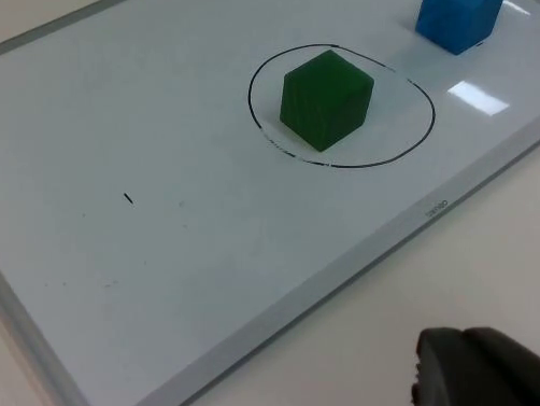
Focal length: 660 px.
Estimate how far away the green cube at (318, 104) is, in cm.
51.0
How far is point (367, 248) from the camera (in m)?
0.466
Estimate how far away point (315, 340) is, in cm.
42.2
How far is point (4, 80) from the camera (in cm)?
59.9
